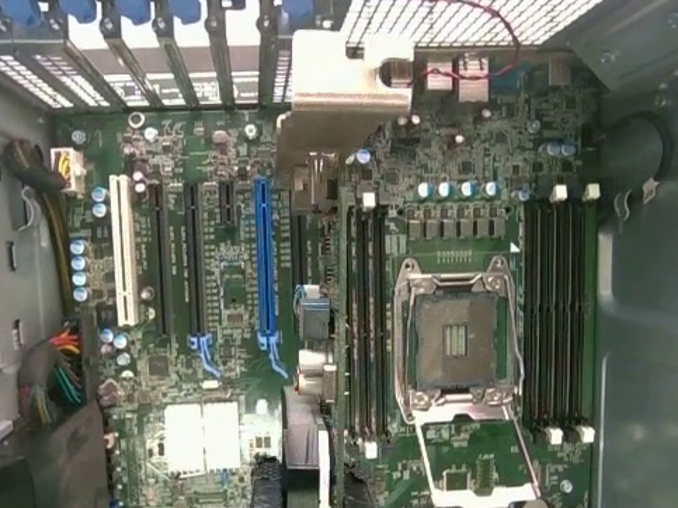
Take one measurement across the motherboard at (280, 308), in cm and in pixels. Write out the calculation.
True span ≈ 31.0 cm
Endpoints: (85, 314), (591, 301)
Span in the image = √((591 - 85)² + (314 - 301)²) = 506 px
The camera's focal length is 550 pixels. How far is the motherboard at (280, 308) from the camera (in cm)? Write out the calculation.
Distance from the camera = focal length × true span / span in the image = 550 × 31.0 / 506 = 33.7 cm
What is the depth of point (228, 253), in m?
0.331
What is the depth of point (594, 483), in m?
0.354
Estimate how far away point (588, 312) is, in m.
0.344
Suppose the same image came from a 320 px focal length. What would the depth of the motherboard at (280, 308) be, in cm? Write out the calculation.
Distance from the camera = focal length × true span / span in the image = 320 × 31.0 / 506 = 19.6 cm
